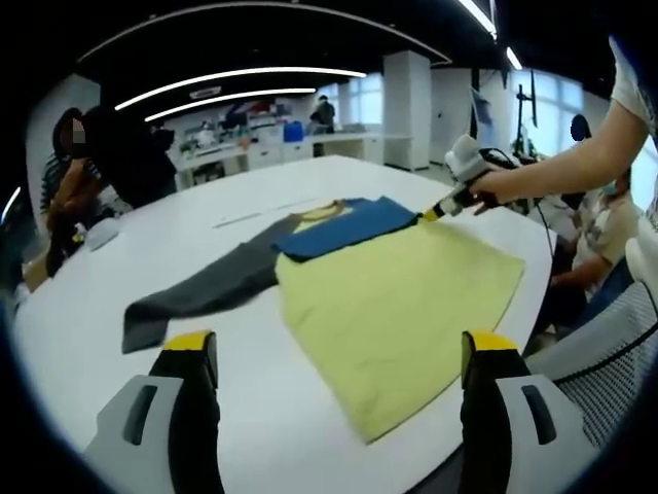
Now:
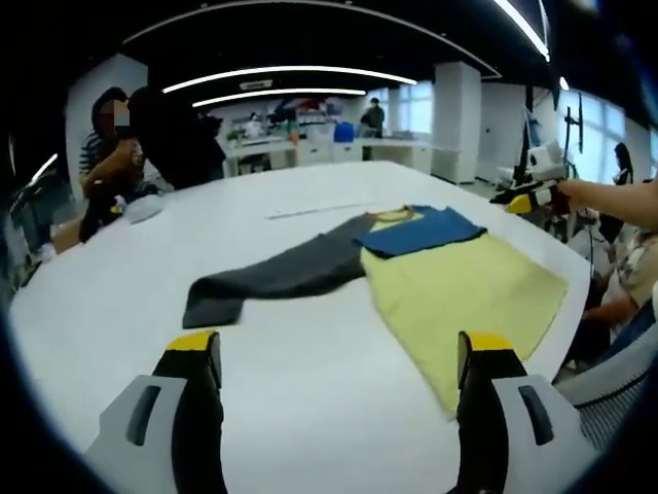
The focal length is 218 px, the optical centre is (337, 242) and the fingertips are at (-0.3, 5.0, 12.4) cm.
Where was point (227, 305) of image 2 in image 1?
[155, 327]
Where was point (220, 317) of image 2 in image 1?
[149, 339]
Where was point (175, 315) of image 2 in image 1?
[115, 342]
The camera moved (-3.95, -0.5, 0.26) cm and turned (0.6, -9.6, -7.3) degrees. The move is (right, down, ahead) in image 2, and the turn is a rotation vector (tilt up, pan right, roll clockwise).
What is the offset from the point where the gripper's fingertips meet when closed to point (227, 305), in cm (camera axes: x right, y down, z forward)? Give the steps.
Same point in image 1: (155, 327)
Lens distortion: too large to triangulate
Estimated depth ≈ 26.3 cm
Right of the camera ≈ -15.1 cm
Down from the camera ≈ 8.6 cm
From the fingertips = (right, down, depth) - fingertips = (-15.1, 8.6, 26.3) - (-0.3, 5.0, 12.4) = (-14.8, 3.6, 13.9) cm
Between the fingers? no
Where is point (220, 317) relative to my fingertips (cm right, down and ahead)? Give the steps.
Same point in image 1: (149, 339)
Lens distortion: too large to triangulate
Estimated depth ≈ 24.0 cm
Right of the camera ≈ -15.1 cm
Down from the camera ≈ 9.7 cm
From the fingertips = (right, down, depth) - fingertips = (-15.1, 9.7, 24.0) - (-0.3, 5.0, 12.4) = (-14.8, 4.7, 11.6) cm
Between the fingers? no
